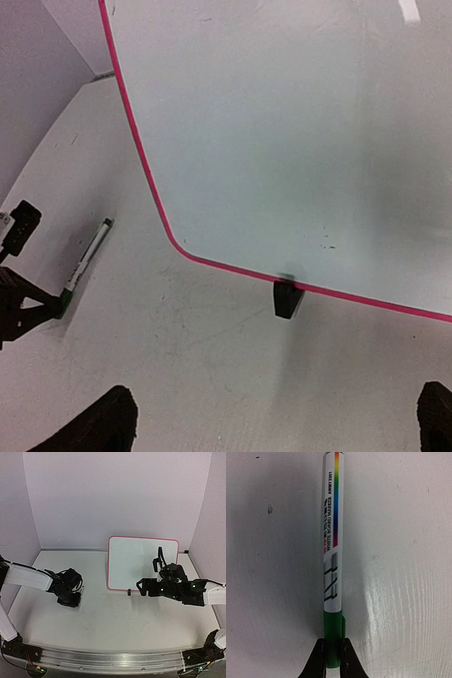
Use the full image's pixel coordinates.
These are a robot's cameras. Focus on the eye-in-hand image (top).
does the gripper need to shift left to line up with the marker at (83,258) Yes
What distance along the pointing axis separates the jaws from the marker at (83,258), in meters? ~0.258 meters
